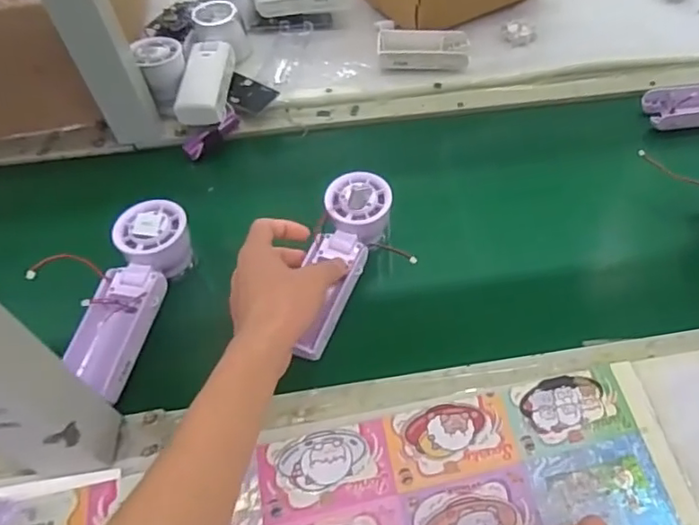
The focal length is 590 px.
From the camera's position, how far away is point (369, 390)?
0.468 meters

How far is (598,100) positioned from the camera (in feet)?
2.120

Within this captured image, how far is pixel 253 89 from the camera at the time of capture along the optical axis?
657 millimetres

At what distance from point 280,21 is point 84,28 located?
10.73 inches

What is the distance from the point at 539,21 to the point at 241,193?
429 mm

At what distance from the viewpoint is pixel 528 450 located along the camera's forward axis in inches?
16.65

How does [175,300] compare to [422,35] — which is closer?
[175,300]

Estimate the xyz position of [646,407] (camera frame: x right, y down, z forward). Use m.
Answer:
(0.226, 0.110, 0.432)

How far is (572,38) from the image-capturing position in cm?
69.8

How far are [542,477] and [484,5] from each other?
0.548 m

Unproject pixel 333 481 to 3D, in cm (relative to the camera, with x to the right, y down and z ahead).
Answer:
(-0.9, 15.1, 42.4)

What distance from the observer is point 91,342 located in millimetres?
489

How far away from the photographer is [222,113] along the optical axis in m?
0.631

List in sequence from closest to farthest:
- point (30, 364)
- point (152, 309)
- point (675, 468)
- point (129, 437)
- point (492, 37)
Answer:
point (30, 364) → point (675, 468) → point (129, 437) → point (152, 309) → point (492, 37)

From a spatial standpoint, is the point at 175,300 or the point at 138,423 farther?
the point at 175,300

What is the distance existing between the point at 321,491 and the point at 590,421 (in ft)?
0.660

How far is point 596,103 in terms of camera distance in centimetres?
64.3

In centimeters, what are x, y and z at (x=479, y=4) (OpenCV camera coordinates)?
(16.0, -31.9, 68.7)

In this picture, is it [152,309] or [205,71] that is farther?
[205,71]

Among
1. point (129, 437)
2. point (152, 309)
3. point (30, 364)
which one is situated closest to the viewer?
point (30, 364)

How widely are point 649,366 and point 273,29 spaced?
1.894ft

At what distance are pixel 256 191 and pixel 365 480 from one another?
31.6cm

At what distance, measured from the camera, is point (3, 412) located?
1.156 feet
